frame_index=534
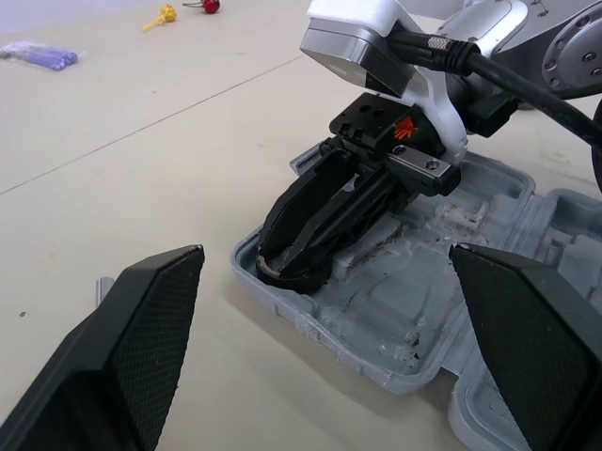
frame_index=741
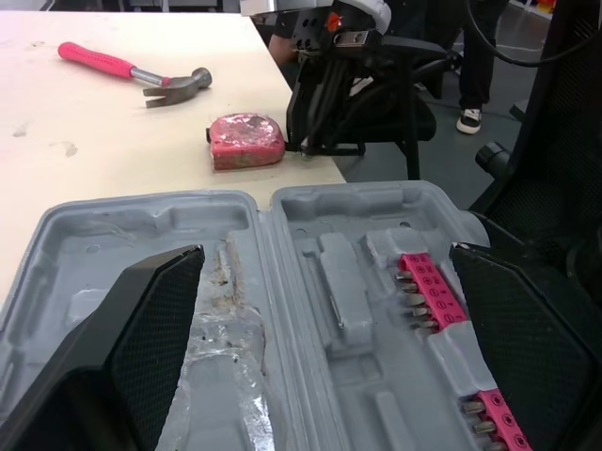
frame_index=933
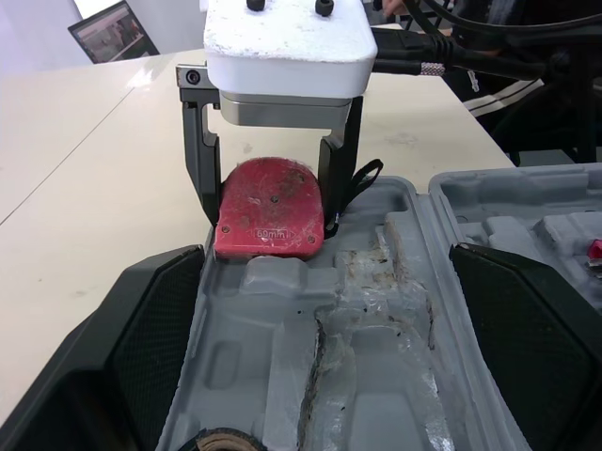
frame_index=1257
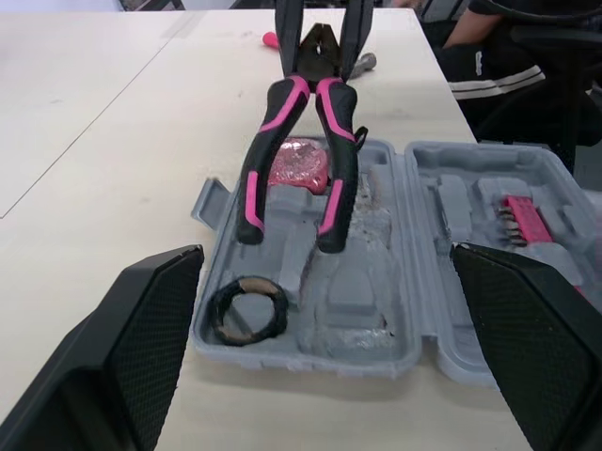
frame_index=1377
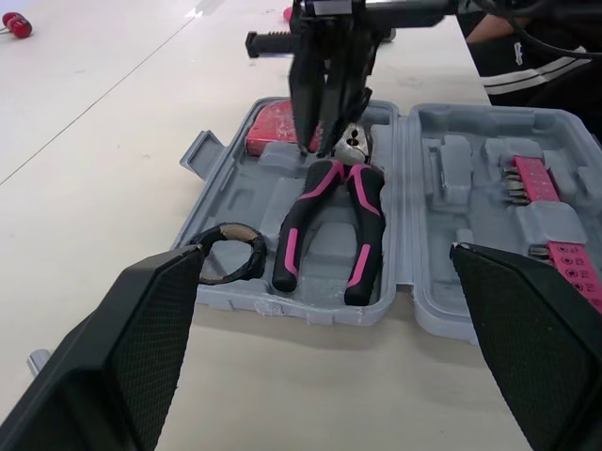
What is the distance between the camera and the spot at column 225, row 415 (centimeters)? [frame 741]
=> 15.5
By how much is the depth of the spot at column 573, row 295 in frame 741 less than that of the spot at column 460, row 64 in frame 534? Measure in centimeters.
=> 6.8
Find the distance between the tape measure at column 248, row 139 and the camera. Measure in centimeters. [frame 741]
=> 29.2
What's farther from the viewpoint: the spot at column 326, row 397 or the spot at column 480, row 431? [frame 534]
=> spot at column 326, row 397
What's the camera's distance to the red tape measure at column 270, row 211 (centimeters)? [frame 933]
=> 19.9
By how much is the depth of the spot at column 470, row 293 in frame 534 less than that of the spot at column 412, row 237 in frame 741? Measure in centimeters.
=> 13.5
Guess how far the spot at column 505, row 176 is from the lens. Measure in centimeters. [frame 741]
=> 64.2
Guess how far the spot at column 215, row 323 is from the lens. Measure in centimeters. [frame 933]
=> 18.0
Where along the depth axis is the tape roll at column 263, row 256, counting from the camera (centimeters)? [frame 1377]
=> 20.2
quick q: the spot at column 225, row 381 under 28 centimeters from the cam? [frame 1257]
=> Yes.
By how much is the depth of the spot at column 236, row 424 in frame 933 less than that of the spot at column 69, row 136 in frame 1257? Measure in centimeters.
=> 24.2
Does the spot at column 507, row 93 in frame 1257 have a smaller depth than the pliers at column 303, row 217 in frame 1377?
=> No.
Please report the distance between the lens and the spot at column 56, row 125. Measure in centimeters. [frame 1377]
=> 35.3
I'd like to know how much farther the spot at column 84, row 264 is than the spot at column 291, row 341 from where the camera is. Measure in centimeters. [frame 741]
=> 4.2
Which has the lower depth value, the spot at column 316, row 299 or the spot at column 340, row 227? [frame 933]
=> spot at column 316, row 299
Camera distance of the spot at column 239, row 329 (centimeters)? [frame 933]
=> 17.7
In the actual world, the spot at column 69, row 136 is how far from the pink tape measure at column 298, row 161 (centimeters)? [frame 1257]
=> 26.2
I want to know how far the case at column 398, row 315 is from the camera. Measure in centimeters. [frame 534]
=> 18.9
